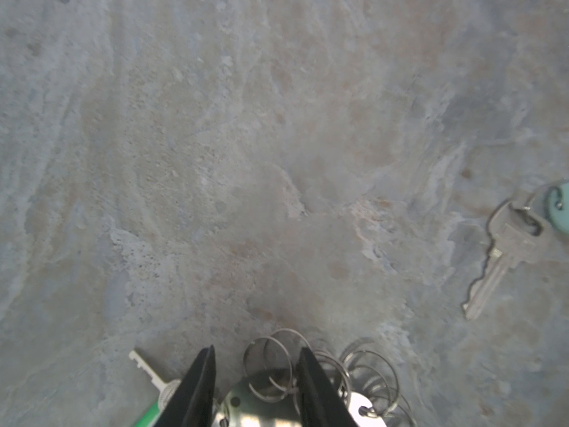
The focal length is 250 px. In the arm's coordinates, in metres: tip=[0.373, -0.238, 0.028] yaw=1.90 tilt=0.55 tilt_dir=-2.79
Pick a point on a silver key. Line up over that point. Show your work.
Silver key: pixel (517, 246)
Spot straight below the gripper: (256, 343)
Offset right in the image ≈ 0.114 m
Offset up in the image ≈ 0.040 m
Image right, in the arm's axes = (cos(yaw), sin(yaw)) = (cos(1.90), sin(1.90)) = (-0.323, 0.946)
Image up, in the arm's axes = (-sin(yaw), cos(yaw)) = (-0.946, -0.323)
Move = offset right * image right + offset up * image up = 0.114 * (-0.323, 0.946) + 0.040 * (-0.946, -0.323) = (-0.075, 0.095) m
New position = tip + move = (0.373, -0.238) + (-0.075, 0.095) = (0.298, -0.143) m
Distance to move = sqrt((-0.075)^2 + 0.095^2) = 0.121 m
Lined up already (within 0.02 m)? 0.121 >= 0.02, so no
